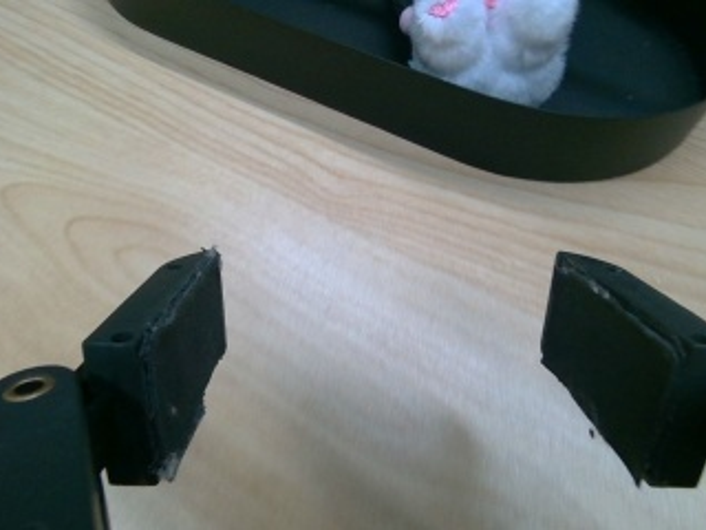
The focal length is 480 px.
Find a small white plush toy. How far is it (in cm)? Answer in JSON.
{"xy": [488, 43], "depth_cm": 16.7}
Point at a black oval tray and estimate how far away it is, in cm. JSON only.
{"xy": [660, 51], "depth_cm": 21.2}
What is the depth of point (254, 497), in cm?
11.4
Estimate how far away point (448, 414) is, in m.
0.126
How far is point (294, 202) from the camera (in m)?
0.163
